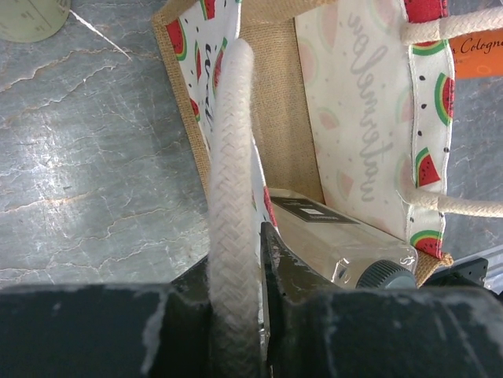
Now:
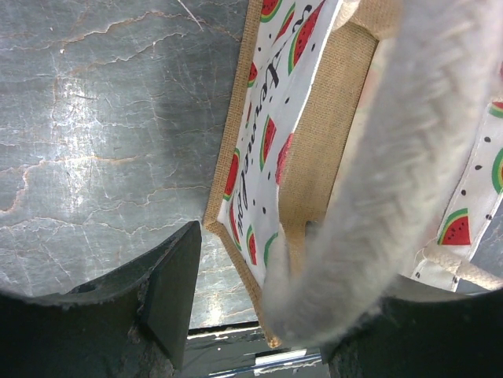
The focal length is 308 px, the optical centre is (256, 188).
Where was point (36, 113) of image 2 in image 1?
out of view
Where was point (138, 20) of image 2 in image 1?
[64, 61]
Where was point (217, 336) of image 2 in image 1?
hidden
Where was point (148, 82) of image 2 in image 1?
[86, 118]
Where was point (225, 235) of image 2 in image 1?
hidden
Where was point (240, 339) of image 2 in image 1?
hidden
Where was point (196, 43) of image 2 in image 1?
[127, 73]
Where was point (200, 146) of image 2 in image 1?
[151, 171]
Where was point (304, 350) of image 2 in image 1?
hidden
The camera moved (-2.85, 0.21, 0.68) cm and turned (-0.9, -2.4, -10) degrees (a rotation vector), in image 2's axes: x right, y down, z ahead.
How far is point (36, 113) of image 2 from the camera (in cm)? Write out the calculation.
In image 1: out of view, so can't triangulate
Estimated depth ~ 22.1 cm
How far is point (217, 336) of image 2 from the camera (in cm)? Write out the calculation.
In image 1: hidden, so can't triangulate
Estimated depth ~ 34.0 cm
